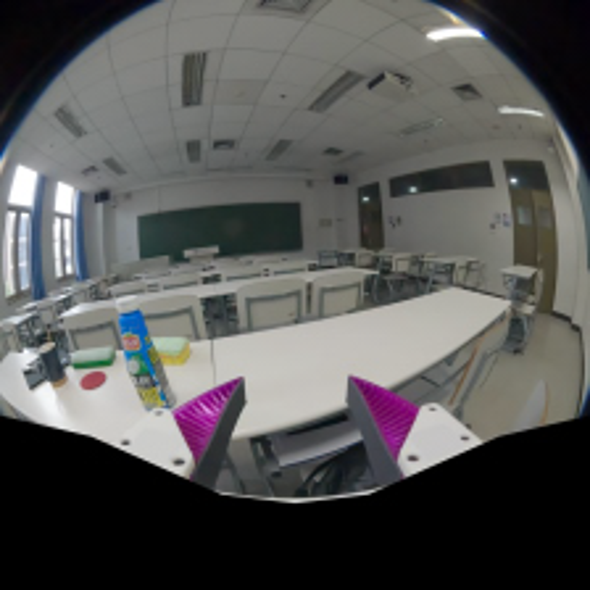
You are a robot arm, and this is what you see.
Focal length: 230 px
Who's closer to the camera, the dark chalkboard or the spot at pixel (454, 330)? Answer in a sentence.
In the comparison between the dark chalkboard and the spot at pixel (454, 330), the closer to the camera is the spot at pixel (454, 330).
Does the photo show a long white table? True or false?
True.
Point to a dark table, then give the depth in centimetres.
I don't see the dark table anywhere in the frame.
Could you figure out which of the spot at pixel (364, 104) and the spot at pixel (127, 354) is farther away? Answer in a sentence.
Ranking the spot at pixel (364, 104) and the spot at pixel (127, 354) by depth, the farther comes out as the spot at pixel (364, 104).
